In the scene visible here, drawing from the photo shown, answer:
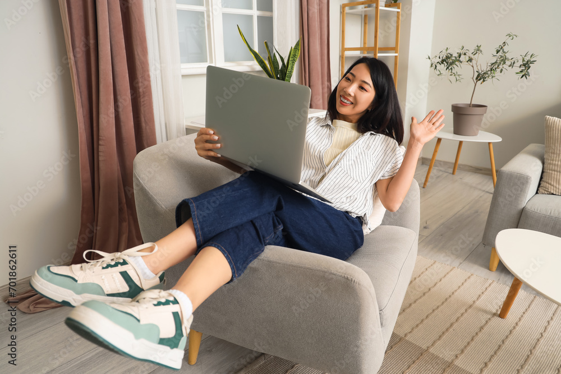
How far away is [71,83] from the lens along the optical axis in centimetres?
174

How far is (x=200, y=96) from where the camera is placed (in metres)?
2.30

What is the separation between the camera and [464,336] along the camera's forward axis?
148cm

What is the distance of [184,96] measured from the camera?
2240 millimetres

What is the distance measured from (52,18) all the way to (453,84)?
305 cm

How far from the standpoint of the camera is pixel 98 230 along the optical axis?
1.79 m

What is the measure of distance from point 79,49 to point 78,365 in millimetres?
1234

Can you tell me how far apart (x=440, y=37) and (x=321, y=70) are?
1.37 meters

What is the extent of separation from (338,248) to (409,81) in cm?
265

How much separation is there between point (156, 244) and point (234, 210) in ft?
0.70

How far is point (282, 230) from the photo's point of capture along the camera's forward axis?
3.84 feet

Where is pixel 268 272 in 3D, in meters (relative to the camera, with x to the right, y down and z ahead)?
(-0.03, 0.22, 1.00)

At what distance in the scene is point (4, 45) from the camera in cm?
153

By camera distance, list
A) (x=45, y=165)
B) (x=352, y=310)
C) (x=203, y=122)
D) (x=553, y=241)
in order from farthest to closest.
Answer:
(x=203, y=122) → (x=45, y=165) → (x=553, y=241) → (x=352, y=310)

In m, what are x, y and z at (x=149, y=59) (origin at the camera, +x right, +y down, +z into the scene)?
(-0.64, -0.62, 1.90)

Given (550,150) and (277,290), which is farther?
(550,150)

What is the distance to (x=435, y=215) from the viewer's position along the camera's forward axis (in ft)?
8.55

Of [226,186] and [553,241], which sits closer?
[226,186]

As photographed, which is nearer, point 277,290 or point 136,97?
point 277,290

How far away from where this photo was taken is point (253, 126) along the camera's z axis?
3.42ft

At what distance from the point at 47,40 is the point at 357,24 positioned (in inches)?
95.8

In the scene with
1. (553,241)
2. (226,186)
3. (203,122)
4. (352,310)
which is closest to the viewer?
(352,310)

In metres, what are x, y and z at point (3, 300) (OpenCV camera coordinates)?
(-1.18, 0.48, 1.67)
